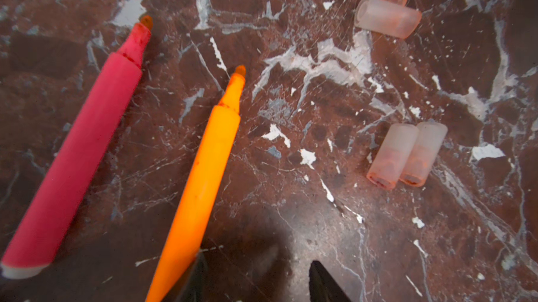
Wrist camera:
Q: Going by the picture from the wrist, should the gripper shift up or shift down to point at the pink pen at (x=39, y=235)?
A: Looks like up.
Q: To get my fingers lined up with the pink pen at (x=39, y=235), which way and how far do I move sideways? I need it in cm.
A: Estimate: 9.0 centimetres to the left.
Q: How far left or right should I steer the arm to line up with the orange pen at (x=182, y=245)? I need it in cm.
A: My estimate is 3.2 centimetres to the left.
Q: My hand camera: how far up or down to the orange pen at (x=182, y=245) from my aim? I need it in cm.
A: 1.5 centimetres up relative to the gripper axis.
